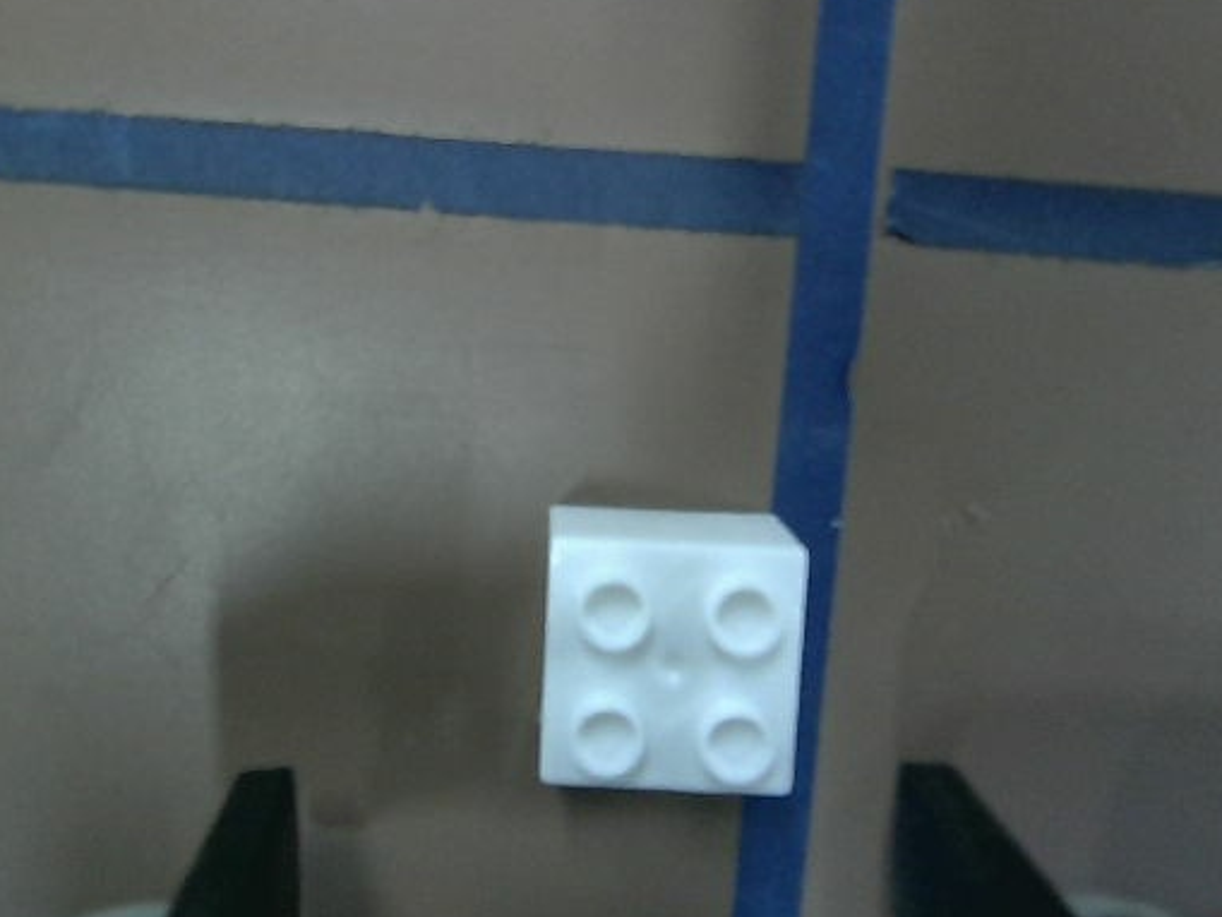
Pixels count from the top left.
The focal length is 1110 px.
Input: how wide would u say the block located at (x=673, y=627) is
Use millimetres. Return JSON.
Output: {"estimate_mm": 33}
